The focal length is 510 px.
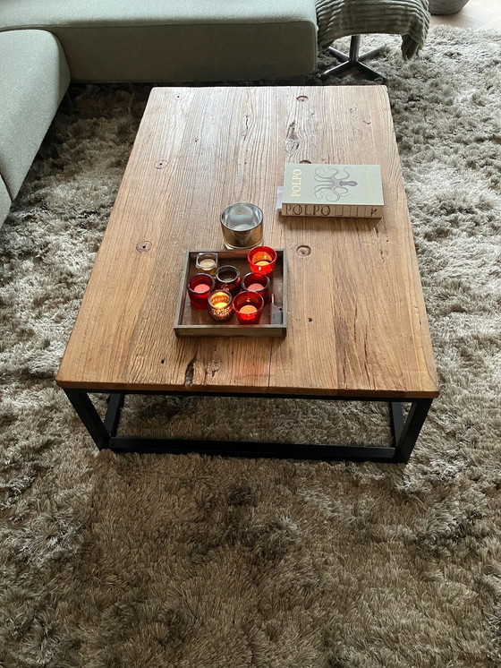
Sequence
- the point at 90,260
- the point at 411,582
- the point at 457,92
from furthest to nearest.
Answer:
the point at 457,92 → the point at 90,260 → the point at 411,582

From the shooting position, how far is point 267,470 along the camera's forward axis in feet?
4.17

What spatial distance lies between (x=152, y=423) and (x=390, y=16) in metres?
1.90

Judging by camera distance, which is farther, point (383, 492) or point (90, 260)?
point (90, 260)

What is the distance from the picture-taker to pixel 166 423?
4.48ft

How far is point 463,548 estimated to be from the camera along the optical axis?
3.72 feet

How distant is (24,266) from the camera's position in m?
1.75

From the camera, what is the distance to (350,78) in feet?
8.03

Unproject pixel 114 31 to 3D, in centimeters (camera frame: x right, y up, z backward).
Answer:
(-55, 123, -207)

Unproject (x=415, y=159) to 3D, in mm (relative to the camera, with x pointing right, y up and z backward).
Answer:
(655, 690, -2020)

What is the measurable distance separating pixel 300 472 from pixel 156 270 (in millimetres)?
602

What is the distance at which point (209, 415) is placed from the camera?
1.37 metres

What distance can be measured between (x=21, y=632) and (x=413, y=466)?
3.12ft

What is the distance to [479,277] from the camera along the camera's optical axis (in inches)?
64.5

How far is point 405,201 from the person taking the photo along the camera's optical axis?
1276 mm

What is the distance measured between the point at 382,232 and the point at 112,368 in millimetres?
695

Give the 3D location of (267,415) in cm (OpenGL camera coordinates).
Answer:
(5, -22, -137)

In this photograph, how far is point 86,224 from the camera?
1863mm

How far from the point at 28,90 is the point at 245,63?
884 millimetres

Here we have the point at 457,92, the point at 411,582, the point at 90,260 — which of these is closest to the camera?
the point at 411,582

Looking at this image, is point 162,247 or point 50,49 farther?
point 50,49

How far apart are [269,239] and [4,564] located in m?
0.96

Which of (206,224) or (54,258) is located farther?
(54,258)
